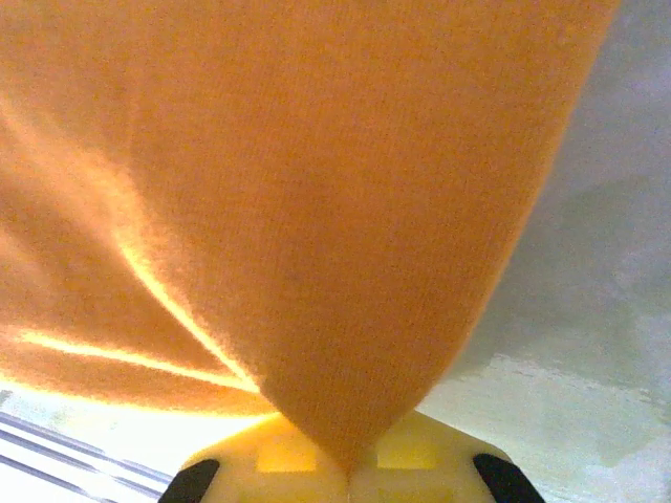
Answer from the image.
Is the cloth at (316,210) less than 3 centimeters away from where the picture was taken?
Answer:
no
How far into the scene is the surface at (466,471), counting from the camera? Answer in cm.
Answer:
5.9 centimeters
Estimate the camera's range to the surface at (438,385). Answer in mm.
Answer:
87 millimeters
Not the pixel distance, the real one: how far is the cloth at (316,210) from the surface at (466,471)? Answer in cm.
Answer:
4.6 centimeters
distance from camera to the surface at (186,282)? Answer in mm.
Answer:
81 millimeters
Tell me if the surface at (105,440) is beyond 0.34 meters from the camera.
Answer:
no
